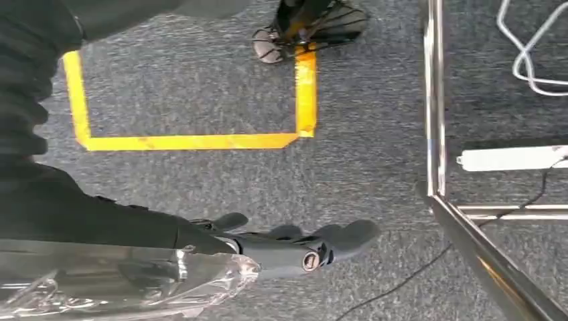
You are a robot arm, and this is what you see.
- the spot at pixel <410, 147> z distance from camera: 397 mm
